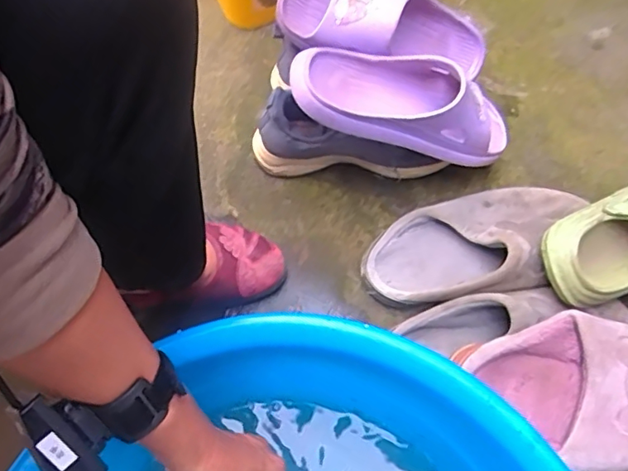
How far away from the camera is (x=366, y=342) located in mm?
434

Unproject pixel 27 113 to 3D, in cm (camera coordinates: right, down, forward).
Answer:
(-13.3, -5.6, 23.8)

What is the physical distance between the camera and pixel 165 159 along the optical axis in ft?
1.166

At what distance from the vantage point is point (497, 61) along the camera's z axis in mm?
753

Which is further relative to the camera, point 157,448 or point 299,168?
point 299,168

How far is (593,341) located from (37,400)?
454mm

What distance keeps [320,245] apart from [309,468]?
240 mm

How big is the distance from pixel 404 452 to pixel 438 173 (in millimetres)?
329

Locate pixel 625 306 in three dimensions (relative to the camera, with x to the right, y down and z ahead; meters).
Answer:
(0.311, 0.071, 0.588)

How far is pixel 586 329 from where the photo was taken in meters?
0.513

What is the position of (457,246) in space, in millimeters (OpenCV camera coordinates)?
(156, 11, 626)

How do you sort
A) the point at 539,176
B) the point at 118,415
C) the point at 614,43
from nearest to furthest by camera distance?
the point at 118,415
the point at 539,176
the point at 614,43

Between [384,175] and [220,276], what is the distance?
0.234 meters

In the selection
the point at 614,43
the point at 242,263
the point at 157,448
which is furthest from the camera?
the point at 614,43

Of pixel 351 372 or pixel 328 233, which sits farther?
pixel 328 233

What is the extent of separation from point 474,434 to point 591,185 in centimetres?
38.2

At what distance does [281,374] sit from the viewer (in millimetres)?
477

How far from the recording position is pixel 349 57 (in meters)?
0.573

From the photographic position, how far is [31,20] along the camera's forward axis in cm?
21.7

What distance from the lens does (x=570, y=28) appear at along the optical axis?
2.482ft

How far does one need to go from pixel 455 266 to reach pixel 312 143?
0.676 ft

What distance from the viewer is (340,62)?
0.566 m

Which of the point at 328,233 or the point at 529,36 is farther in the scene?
the point at 529,36
